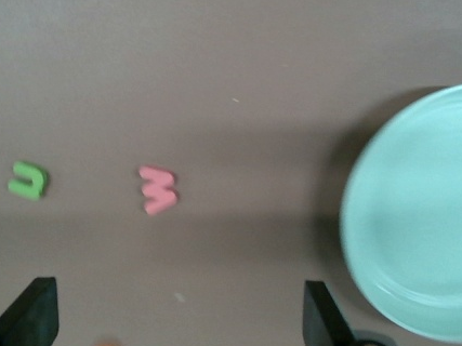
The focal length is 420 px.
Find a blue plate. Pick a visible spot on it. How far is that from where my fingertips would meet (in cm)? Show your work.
Where the fingertips would meet: pixel (184, 290), depth ≈ 16.4 cm
Blue plate: pixel (448, 211), depth ≈ 31.9 cm
Forward = object depth − fingertip depth = 31.9 − 16.4 = 15.5 cm
Right of the fingertips ≈ 19.2 cm
Down from the fingertips ≈ -0.3 cm
Distance = √(forward² + right² + down²) = √(15.5² + 19.2² + (-0.3)²) = 24.7 cm
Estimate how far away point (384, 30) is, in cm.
30.3
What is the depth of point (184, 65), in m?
0.30
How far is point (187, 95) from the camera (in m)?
0.31
